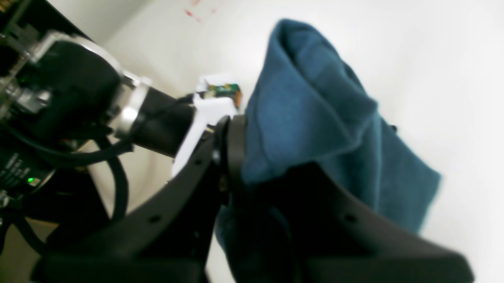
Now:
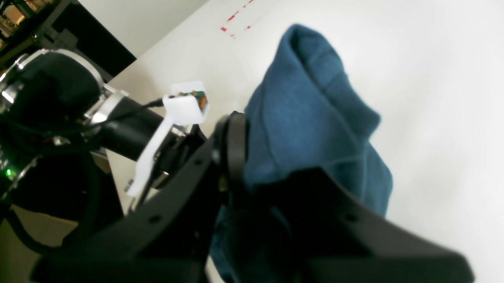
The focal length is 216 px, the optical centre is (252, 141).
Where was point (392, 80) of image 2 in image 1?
[348, 56]
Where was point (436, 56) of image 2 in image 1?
[385, 32]
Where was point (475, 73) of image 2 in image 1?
[417, 46]
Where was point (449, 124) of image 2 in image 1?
[395, 93]
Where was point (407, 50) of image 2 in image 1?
[360, 28]
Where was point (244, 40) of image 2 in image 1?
[211, 25]
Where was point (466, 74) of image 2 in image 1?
[409, 47]
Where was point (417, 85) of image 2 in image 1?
[369, 59]
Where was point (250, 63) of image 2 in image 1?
[218, 47]
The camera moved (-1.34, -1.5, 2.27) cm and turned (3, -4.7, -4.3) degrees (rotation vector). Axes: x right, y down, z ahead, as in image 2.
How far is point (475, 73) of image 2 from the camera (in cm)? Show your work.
Match in image 1: (417, 46)
Lens distortion: too large to triangulate
Depth by eye ~ 26.5 cm
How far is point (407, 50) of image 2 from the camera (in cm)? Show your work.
Match in image 1: (360, 28)
Lens distortion: small
Without the rotation = (360, 28) rotated by (-3, 4.7, 4.3) degrees = (388, 46)
Parallax in x = 388 - 407 = -19 px
Pixels from centre = 388 - 252 = 136 px
Depth = (focal length * move right - pixels from centre * move ahead) / parallax = (216 * (-1.34) - 136 * 2.27) / (-19) = (-289.44 - 308.72) / (-19) = -598.16 / (-19) = 31.5 cm
